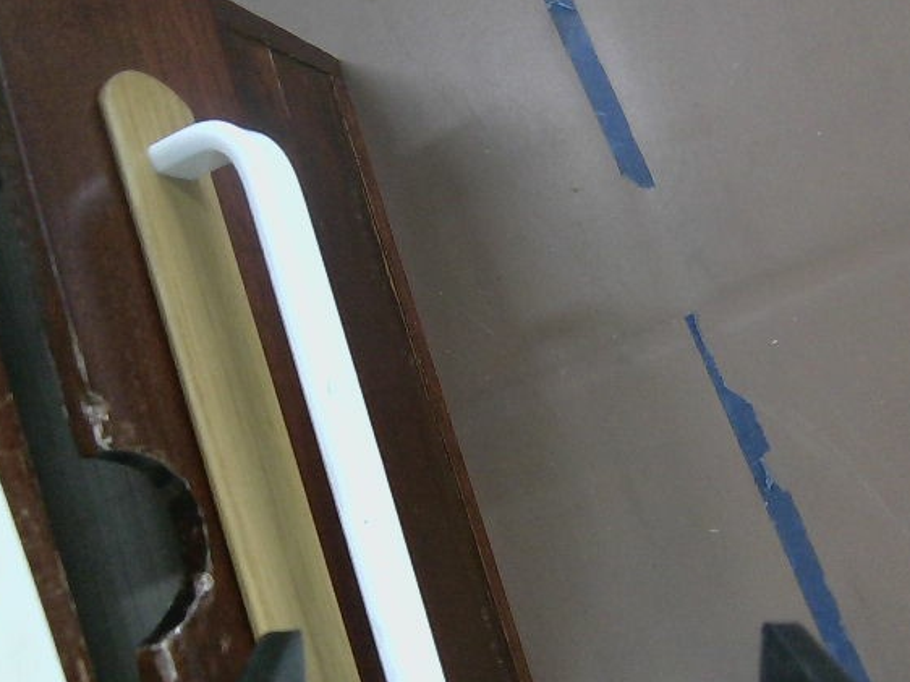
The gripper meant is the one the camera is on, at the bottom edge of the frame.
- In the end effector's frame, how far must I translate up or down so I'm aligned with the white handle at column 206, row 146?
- Up by 11.0cm
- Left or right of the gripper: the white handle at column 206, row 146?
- Left
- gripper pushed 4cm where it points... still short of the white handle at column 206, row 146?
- No
